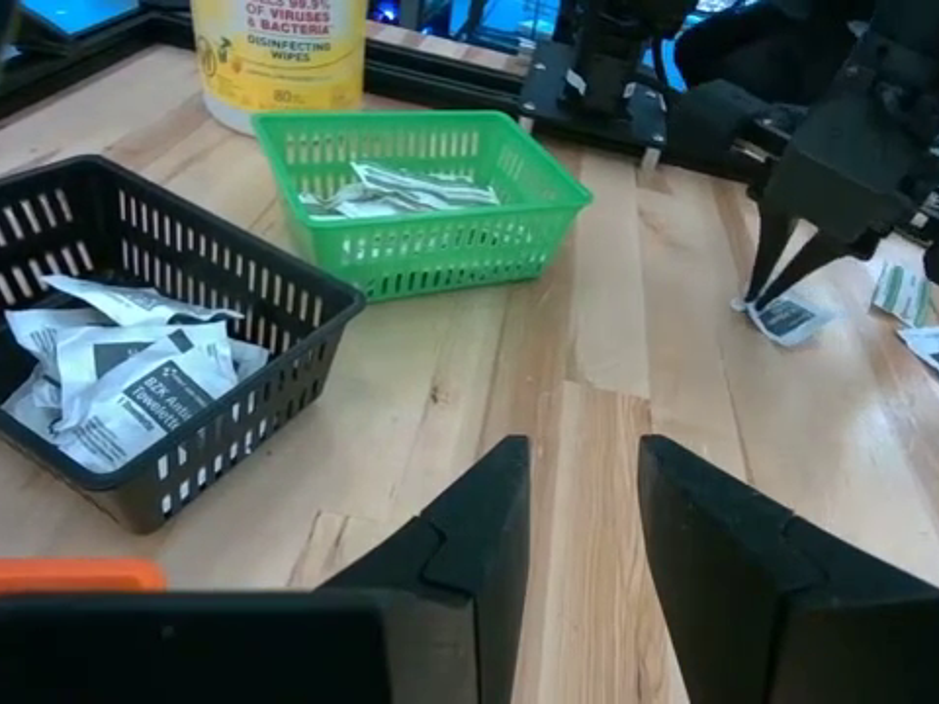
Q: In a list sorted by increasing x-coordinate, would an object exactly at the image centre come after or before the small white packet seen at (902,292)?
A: before
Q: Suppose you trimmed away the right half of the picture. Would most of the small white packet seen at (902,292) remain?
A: no
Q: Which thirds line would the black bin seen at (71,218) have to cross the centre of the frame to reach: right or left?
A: right
